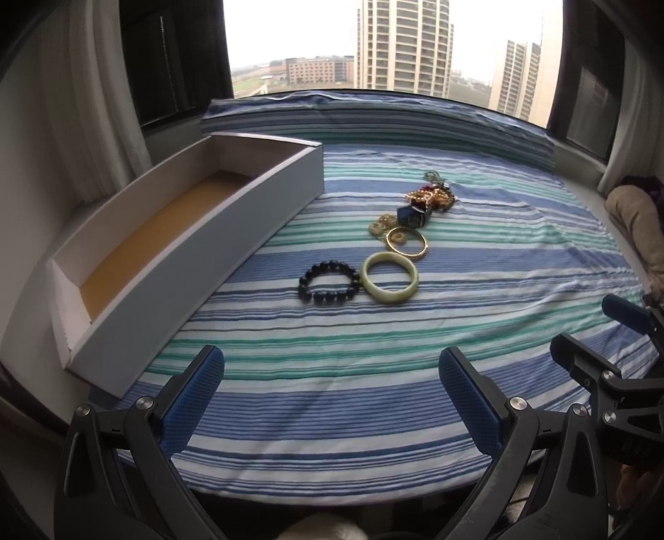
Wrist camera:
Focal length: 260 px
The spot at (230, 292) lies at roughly 33 centimeters from the camera.
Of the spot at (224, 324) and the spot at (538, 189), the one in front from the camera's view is the spot at (224, 324).
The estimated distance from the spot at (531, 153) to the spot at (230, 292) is 99 centimeters.
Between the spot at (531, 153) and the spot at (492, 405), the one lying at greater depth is the spot at (531, 153).
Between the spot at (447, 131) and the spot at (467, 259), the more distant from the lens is the spot at (447, 131).
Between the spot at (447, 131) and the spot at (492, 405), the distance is 78 centimeters.
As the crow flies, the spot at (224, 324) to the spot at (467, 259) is 36 centimeters.
